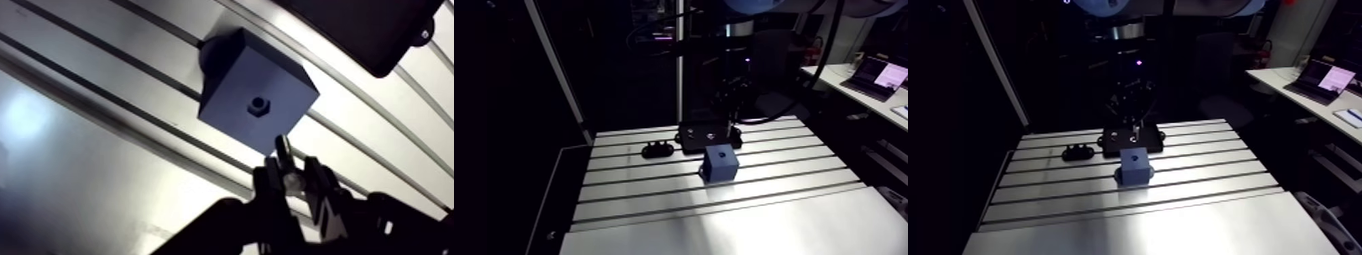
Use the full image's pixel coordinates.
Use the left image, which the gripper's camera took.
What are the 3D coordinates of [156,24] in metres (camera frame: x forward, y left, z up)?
(0.298, 0.069, 0.100)

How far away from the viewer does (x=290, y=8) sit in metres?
0.271

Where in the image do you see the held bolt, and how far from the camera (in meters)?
(283, 149), 0.187 meters

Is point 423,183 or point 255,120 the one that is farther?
point 423,183

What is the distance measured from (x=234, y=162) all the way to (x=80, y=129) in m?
0.184

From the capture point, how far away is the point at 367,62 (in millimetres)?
310

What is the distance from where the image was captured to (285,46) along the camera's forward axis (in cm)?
30.7

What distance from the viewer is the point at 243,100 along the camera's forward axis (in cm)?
25.8

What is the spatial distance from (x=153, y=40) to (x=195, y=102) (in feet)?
0.255

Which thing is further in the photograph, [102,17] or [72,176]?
[72,176]

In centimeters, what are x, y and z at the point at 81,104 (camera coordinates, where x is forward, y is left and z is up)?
(33.8, 16.4, 2.6)

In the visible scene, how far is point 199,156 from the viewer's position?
374mm

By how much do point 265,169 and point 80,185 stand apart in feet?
1.010

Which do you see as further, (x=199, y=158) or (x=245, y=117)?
(x=199, y=158)

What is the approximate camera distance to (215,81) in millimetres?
270

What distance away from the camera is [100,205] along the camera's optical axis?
0.402m

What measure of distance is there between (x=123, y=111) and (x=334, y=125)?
239 millimetres

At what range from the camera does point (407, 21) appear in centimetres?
28.5
